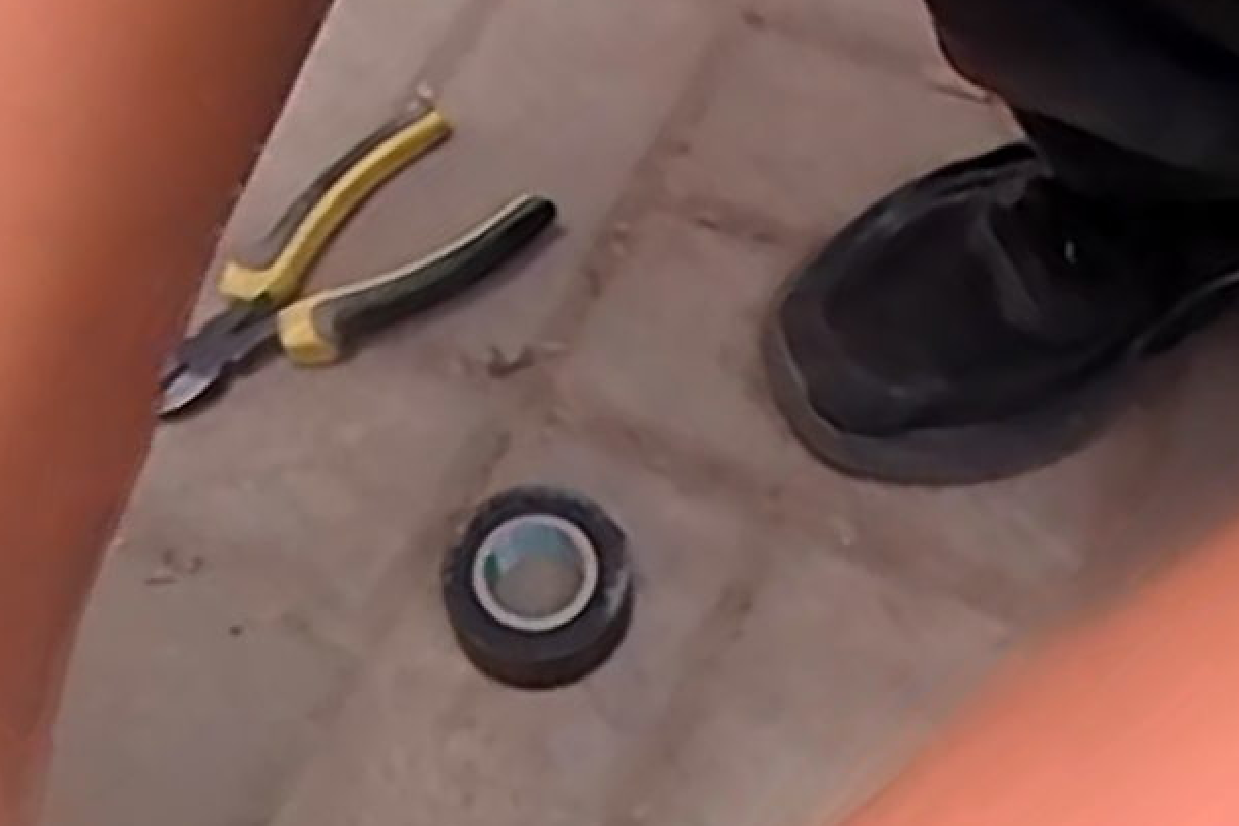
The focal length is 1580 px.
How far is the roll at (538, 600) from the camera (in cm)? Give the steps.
Edges: (537, 485), (537, 690)
Actual size: about 6.5 cm
Size in pixels = 690 - 485 = 205 px
Depth = focal length * actual size / size in pixels = 1580 * 6.5 / 205 = 50.1 cm
